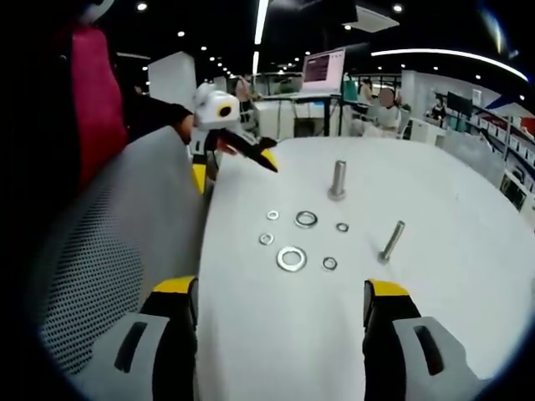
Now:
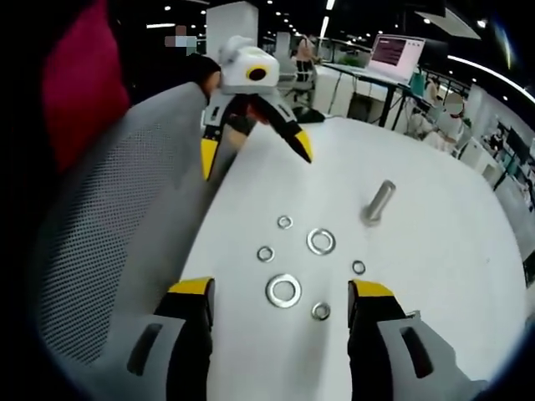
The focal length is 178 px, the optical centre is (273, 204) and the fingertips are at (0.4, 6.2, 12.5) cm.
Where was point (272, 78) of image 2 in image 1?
[236, 113]
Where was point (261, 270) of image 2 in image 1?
[266, 250]
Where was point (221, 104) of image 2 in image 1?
[201, 139]
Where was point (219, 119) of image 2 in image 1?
[202, 149]
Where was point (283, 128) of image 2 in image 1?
[250, 150]
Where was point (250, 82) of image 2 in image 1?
[220, 118]
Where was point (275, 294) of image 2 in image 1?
[286, 262]
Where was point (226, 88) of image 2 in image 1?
[203, 126]
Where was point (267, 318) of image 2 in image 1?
[286, 282]
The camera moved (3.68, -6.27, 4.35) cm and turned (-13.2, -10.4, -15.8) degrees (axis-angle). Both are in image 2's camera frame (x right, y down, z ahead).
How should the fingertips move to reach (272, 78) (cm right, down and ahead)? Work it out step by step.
Match in image 1: (236, 113)
Lens distortion: too large to triangulate
Depth by eye ≈ 19.6 cm
Right of the camera ≈ 0.0 cm
Down from the camera ≈ -17.0 cm
From the fingertips = (right, down, depth) - fingertips = (0.0, -17.0, 19.6) - (0.4, 6.2, 12.5) = (-0.4, -23.2, 7.1) cm
Between the fingers? no
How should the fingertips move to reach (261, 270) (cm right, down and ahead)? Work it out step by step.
Match in image 1: (266, 250)
Lens distortion: small
Without the rotation = (266, 250) rotated by (13.2, 10.4, 15.8) degrees = (291, 209)
Disparity in y = 209 - 270 = -61 px
Pixels from centre = 209 - 204 = 5 px
Depth = (focal length · move down - pixels from centre · move ahead) / disparity = (178 · (-6.27) - 5 · 4.35) / (-61) = (-1116.06 - 21.75) / (-61) = -1137.81 / (-61) = 18.7 cm
Right of the camera ≈ -1.3 cm
Down from the camera ≈ 7.2 cm
From the fingertips = (right, down, depth) - fingertips = (-1.3, 7.2, 18.7) - (0.4, 6.2, 12.5) = (-1.7, 1.0, 6.2) cm
Between the fingers? no
